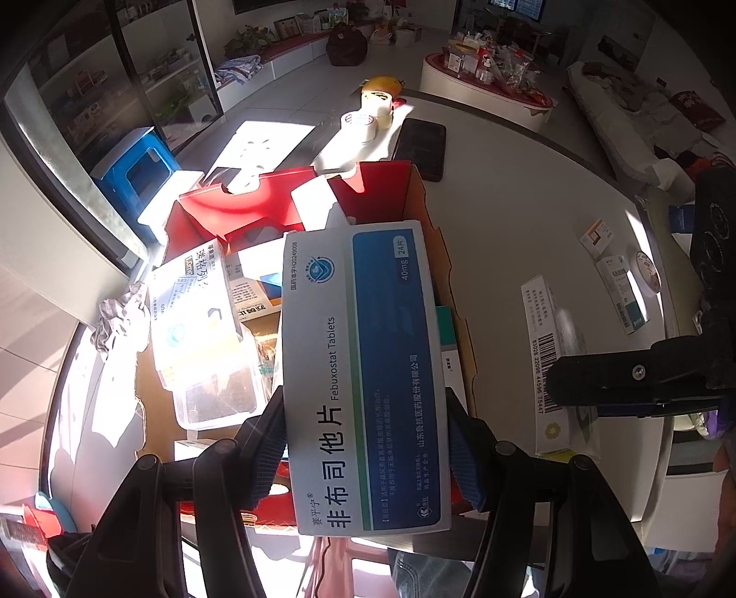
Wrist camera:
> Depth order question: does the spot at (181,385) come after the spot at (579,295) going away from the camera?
no
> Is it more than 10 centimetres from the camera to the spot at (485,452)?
no
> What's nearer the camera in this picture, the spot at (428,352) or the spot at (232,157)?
Looks like the spot at (428,352).
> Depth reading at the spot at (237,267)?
It's about 18.7 centimetres away.
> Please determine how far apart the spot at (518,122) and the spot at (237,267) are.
I'd say 145.0 centimetres.
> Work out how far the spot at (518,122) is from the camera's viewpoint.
Around 95.6 centimetres.
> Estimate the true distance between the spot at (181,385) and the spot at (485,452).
Looks like 18.4 centimetres.
